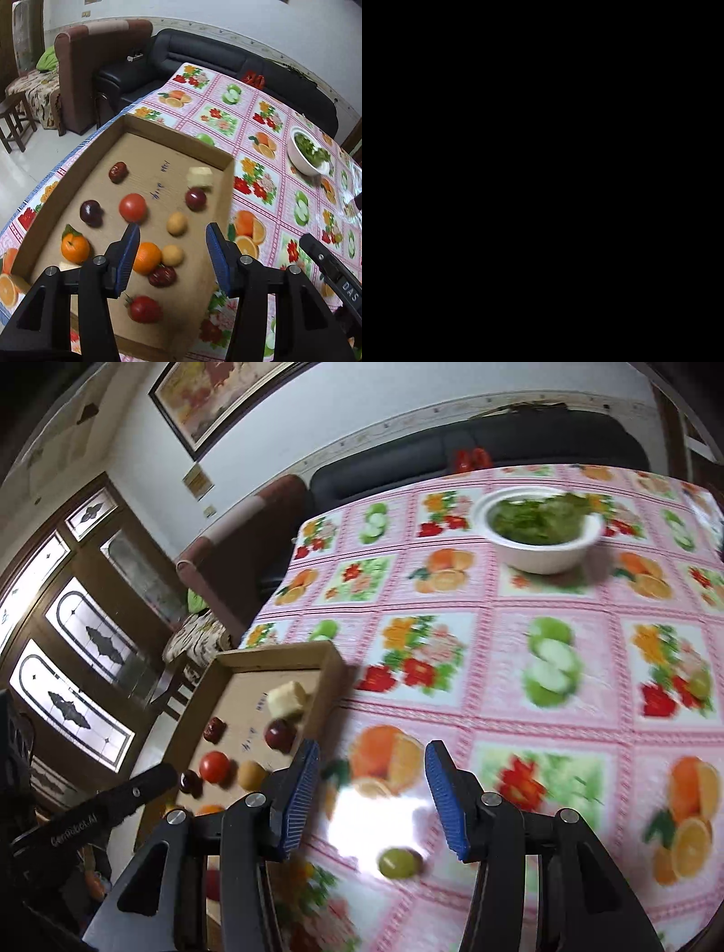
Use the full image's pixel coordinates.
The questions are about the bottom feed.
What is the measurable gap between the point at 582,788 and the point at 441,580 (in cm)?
24.8

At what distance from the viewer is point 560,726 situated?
15.4 cm

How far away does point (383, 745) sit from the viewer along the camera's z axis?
8.25 inches

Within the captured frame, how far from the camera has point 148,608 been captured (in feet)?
7.370

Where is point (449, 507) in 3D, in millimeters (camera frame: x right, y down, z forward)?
(115, -239, 338)

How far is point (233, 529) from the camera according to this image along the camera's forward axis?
1128 millimetres

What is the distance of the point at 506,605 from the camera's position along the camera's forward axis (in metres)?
0.232

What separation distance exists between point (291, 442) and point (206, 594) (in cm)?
113.0

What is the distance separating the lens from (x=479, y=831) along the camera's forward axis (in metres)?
0.065

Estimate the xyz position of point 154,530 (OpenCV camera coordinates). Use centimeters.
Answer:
(-242.6, -162.0, 213.3)

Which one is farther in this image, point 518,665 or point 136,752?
point 136,752

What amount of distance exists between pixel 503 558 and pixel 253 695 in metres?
0.321

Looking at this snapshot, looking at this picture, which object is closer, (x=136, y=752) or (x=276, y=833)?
(x=276, y=833)

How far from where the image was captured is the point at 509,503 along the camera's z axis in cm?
23.8

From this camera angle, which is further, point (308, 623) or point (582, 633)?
point (308, 623)

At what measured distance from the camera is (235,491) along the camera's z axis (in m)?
1.664

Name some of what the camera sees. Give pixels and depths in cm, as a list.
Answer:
- green grape [399,861]: 13.6 cm
- tray [280,652]: 28.6 cm

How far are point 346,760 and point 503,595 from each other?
0.688 feet
